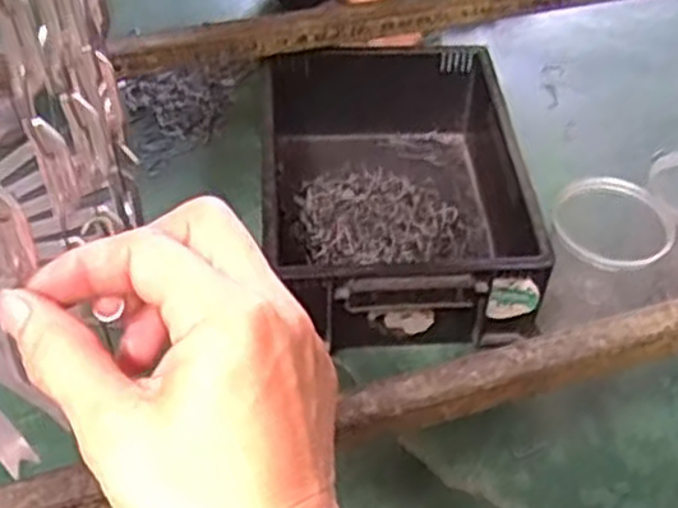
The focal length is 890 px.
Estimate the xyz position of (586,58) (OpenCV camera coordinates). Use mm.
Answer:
(330, -261, 1175)

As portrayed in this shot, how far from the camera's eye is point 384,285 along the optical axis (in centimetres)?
73.2

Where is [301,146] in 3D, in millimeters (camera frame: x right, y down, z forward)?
(-41, -121, 1001)

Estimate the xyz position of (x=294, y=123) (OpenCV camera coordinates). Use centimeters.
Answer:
(-5.0, -14.8, 101.1)

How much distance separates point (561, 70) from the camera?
1.164 m

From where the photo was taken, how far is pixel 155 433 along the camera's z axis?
230mm

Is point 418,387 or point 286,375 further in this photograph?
point 418,387

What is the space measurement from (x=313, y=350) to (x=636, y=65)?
104.2 cm

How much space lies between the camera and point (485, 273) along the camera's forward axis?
0.751 meters

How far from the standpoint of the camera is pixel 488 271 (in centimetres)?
74.7

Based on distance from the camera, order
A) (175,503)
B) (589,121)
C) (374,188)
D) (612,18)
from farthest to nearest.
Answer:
(612,18) → (589,121) → (374,188) → (175,503)

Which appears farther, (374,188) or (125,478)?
(374,188)

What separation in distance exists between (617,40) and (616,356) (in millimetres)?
708

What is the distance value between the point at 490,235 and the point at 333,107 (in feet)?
0.774

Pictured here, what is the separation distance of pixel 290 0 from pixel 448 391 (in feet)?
1.960

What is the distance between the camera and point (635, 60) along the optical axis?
3.874ft

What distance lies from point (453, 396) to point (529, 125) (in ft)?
2.051

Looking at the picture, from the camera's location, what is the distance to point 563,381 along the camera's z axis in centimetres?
60.9

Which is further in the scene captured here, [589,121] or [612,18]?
[612,18]

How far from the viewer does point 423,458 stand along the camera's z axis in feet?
2.452

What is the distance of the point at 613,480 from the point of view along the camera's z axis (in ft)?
2.377

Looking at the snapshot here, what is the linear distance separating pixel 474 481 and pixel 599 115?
0.581m

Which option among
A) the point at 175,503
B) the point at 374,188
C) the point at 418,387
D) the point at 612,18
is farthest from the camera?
the point at 612,18
